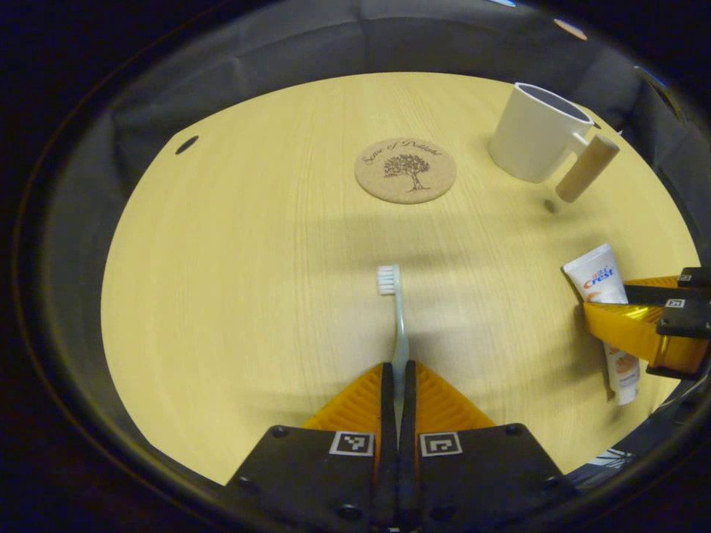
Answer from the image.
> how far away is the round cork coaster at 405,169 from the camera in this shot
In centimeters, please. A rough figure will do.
Roughly 20 cm.
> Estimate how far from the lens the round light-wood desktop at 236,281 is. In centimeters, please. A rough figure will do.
Looks like 19 cm.
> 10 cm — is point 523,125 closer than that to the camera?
no
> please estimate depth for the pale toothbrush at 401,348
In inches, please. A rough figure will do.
Roughly 6 in from the viewpoint.
